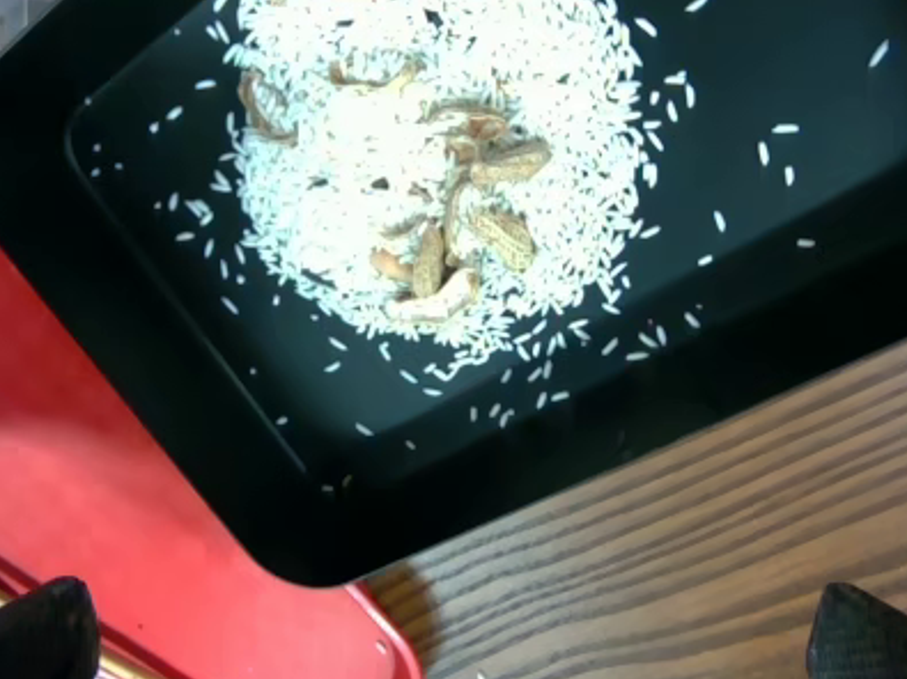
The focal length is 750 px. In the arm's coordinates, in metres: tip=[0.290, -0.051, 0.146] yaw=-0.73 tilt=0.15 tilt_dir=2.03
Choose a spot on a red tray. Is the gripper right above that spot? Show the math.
Red tray: at (37, 475)
Going straight down, the gripper lands at: (522, 279)
Gap right in the picture ≈ -0.195 m
Gap up in the picture ≈ -0.094 m
Picture right, in the arm's axes = (cos(yaw), sin(yaw)) = (cos(-0.73), sin(-0.73)) = (0.745, -0.667)
Picture up, in the arm's axes = (-sin(yaw), cos(yaw)) = (0.667, 0.745)
Move = gap right × picture right + gap up × picture up = -0.195 × (0.745, -0.667) + (-0.094) × (0.667, 0.745) = (-0.208, 0.060) m
Target = tip + move = (0.290, -0.051) + (-0.208, 0.060) = (0.082, 0.009) m
Distance to move = √((-0.208)² + 0.060²) = 0.216 m
Lined up (within 0.02 m)? 0.216 ≥ 0.02, so no
